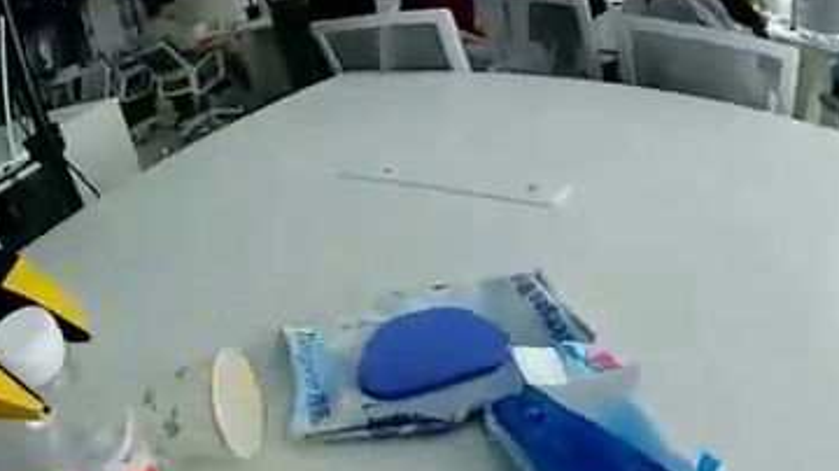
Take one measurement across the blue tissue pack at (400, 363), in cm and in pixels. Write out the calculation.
Physical size ~ 22.3 cm
Edges: (295, 381), (590, 332)
Size in pixels = sqrt((590 - 295)**2 + (381 - 332)**2) = 299 px
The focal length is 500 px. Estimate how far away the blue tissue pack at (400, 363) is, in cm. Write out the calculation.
Distance = focal length * physical size / size in pixels = 500 * 22.3 / 299 = 37.3 cm
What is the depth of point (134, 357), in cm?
44.3
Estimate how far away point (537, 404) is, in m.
0.29
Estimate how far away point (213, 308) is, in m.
0.49
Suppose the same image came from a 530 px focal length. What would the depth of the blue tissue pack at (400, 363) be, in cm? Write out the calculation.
Distance = focal length * physical size / size in pixels = 530 * 22.3 / 299 = 39.5 cm
